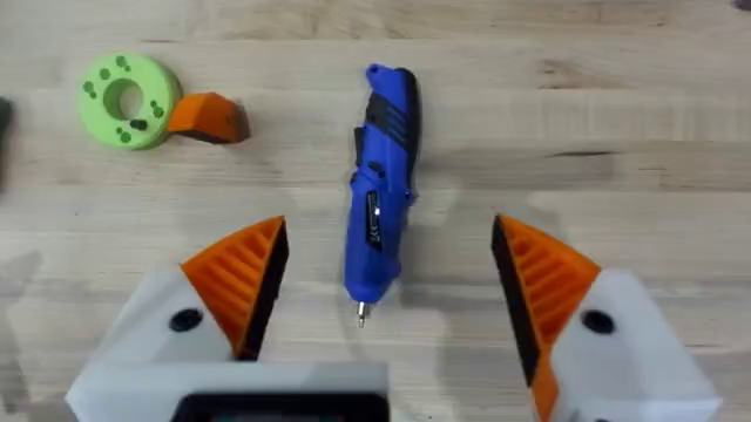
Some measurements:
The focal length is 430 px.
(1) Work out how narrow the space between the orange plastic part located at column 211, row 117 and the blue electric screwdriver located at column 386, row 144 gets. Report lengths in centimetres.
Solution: 10.4 cm
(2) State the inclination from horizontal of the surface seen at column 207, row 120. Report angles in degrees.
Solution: 86 degrees
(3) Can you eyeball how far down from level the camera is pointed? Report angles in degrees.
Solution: 85 degrees
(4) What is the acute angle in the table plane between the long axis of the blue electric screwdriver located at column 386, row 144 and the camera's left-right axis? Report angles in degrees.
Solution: 84 degrees
